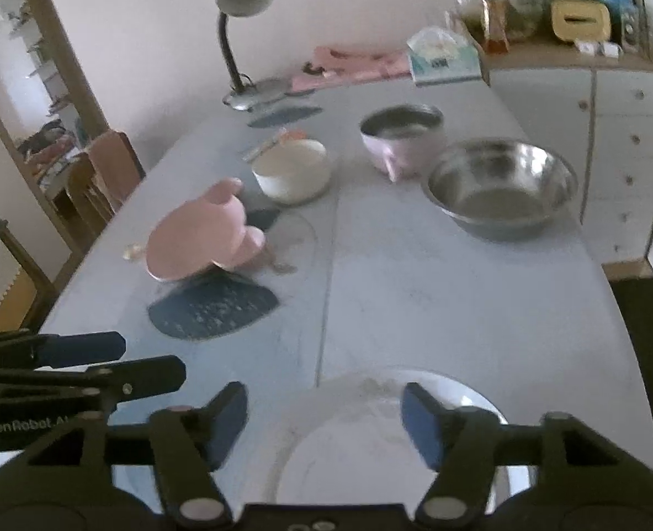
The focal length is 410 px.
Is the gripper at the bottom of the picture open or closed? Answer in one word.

Open

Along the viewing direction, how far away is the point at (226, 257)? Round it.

Around 54 centimeters

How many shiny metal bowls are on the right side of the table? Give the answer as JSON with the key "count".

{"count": 1}

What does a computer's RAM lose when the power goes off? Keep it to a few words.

The data stored in it

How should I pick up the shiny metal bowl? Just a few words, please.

Grip it by the rim

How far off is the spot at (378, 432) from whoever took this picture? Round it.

Around 30 centimeters

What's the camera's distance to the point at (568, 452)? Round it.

Around 7 centimeters

